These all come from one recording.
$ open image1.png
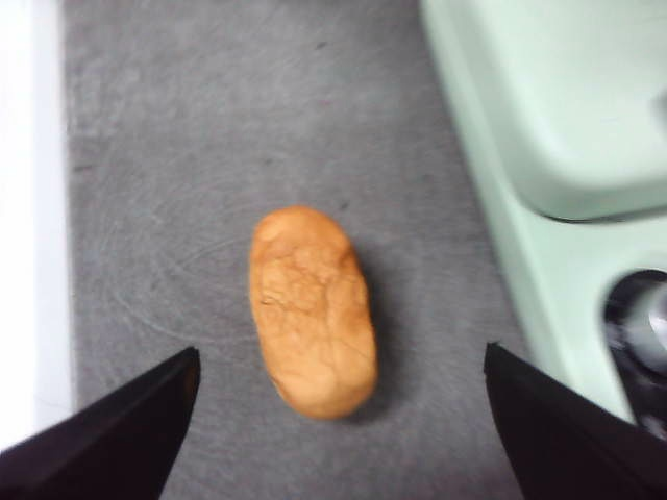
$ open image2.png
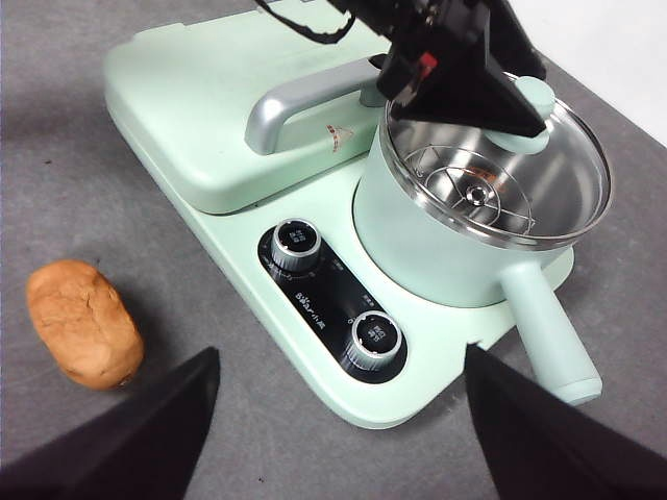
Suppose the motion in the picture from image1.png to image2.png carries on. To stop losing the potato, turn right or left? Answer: left
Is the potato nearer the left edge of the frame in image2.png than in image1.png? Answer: yes
